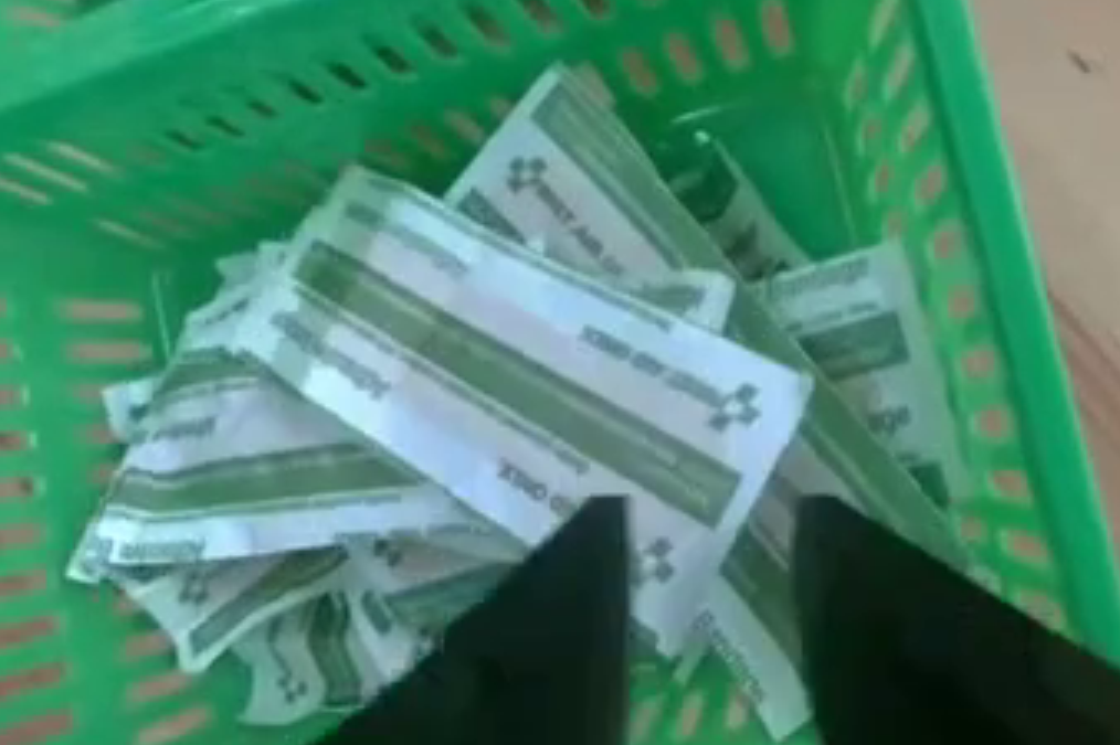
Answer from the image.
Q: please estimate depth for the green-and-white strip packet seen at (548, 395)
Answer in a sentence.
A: The green-and-white strip packet seen at (548, 395) sits about 5.1 inches away.
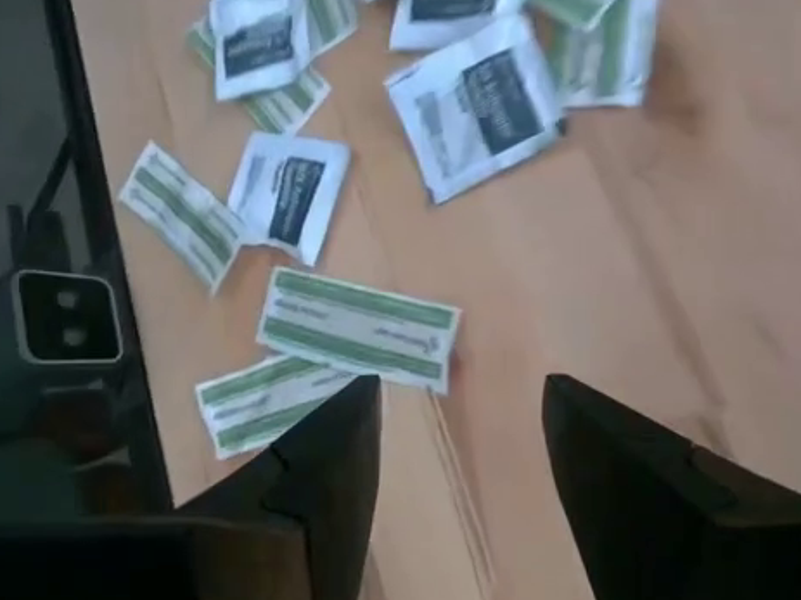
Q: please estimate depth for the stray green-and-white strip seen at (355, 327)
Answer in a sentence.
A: The stray green-and-white strip seen at (355, 327) sits about 8.5 inches away.
